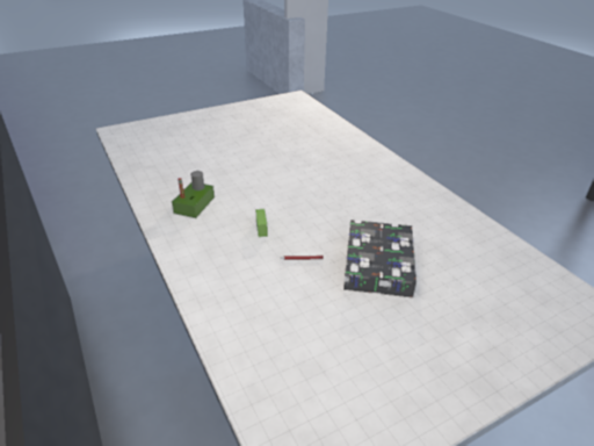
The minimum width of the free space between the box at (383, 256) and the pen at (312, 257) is 5.1 centimetres.
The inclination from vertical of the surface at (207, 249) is 90°.
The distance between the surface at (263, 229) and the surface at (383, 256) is 28.8 centimetres.
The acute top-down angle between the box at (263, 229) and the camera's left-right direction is 82°.
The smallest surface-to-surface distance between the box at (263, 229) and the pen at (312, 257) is 8.7 centimetres.
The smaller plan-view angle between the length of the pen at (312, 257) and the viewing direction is 87°.
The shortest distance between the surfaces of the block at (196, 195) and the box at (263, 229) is 14.4 centimetres.
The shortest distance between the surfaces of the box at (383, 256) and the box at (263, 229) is 19.0 centimetres.
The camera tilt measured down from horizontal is 36°.
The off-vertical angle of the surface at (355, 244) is 90°.
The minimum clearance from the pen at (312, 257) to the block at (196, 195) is 26.0 centimetres.
